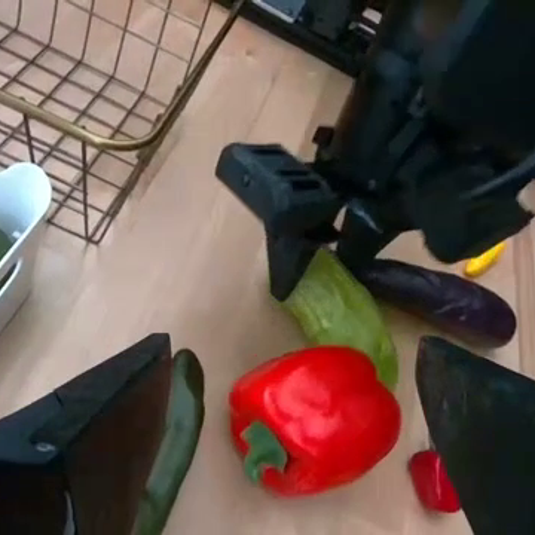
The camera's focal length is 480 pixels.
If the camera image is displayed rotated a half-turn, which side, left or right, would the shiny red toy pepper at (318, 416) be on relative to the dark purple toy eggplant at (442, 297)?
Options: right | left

right

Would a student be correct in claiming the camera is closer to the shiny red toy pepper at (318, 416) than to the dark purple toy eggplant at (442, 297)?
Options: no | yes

yes

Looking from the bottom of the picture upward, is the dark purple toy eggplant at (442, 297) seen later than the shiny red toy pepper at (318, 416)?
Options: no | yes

yes

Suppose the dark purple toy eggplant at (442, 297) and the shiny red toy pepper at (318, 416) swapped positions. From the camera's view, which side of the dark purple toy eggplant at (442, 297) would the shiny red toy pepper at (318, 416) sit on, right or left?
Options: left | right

right

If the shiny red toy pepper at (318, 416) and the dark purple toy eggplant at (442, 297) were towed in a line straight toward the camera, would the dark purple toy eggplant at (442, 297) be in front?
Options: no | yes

no

